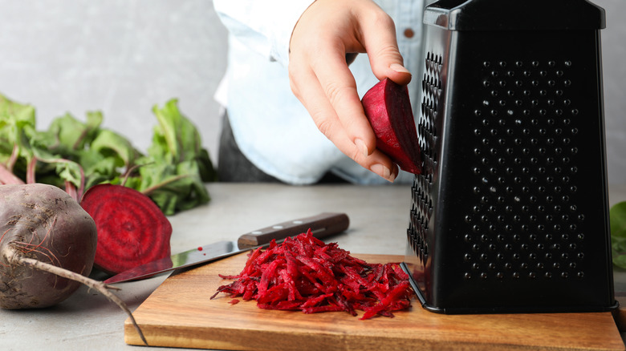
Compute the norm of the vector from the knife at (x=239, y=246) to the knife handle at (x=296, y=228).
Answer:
5.9 cm
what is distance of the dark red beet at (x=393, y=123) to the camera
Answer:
60.4 cm
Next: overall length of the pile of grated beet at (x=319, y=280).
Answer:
13.4 cm
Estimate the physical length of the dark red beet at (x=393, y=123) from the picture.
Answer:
6.6 cm
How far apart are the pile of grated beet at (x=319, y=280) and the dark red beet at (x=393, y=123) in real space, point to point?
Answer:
12.1 cm
